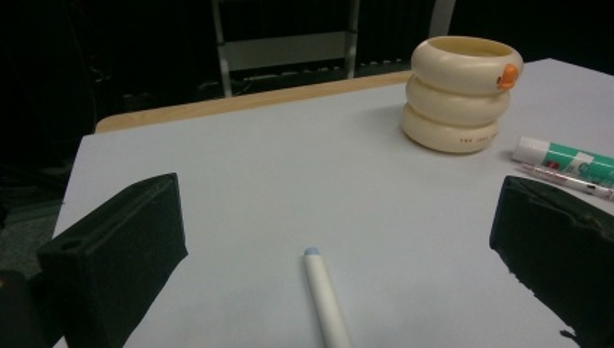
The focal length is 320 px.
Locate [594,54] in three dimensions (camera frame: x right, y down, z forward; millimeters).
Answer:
(826, -347, 901)

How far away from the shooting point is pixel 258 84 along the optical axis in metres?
2.083

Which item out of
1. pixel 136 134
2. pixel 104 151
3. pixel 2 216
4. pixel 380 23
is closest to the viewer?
pixel 104 151

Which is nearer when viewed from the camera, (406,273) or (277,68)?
(406,273)

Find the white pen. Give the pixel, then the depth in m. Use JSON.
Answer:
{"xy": [326, 297], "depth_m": 0.191}

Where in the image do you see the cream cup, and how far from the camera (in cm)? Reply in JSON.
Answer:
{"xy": [462, 99], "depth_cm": 29.4}

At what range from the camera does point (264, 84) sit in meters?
2.083

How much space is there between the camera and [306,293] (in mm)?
200

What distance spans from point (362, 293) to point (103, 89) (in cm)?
155.7

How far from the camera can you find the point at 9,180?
1.088 meters

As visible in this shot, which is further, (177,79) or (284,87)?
(284,87)

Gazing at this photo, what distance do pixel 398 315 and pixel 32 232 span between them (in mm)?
1287

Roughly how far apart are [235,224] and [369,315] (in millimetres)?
121

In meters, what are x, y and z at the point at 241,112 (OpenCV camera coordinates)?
(-0.086, -0.082, 0.410)

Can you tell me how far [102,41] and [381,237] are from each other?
6.315ft

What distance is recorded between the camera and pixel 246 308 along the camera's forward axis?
0.629 ft

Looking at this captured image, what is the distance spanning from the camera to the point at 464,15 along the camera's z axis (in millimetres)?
1351

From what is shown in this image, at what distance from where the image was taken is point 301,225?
247 millimetres

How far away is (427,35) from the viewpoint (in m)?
2.594
